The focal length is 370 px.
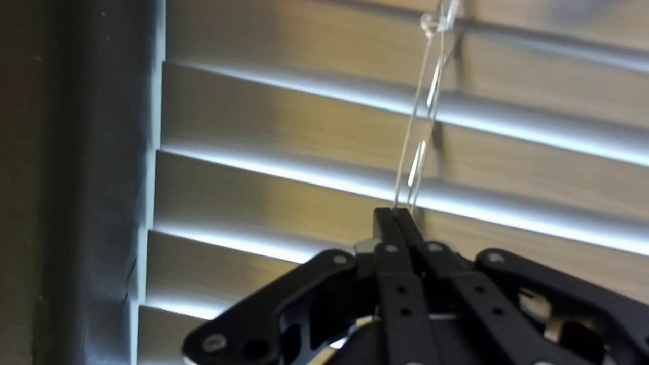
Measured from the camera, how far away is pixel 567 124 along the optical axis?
0.191 metres

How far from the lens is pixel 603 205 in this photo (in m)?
0.198

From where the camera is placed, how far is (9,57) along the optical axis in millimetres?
138

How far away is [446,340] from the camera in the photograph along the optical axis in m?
0.087

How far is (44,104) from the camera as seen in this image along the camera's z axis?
14.5 cm

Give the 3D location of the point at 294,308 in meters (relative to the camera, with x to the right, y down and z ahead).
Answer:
(-0.008, 0.033, 0.098)

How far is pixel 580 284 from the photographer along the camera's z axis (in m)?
0.107

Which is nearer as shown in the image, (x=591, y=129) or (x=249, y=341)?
(x=249, y=341)

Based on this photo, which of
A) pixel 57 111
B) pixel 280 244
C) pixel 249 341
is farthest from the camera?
pixel 280 244

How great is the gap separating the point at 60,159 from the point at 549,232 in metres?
0.239

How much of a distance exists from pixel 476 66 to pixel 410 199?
0.076 metres

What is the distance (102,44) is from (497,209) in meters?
0.205

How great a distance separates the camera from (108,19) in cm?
15.5

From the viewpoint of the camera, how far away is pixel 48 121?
0.484 feet

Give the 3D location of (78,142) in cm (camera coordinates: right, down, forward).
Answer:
(-10.4, -1.8, 15.7)

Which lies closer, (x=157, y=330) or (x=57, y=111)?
(x=57, y=111)

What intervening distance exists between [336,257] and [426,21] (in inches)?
5.20

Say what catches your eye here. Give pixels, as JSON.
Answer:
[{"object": "thin white cord", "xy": [407, 142]}]
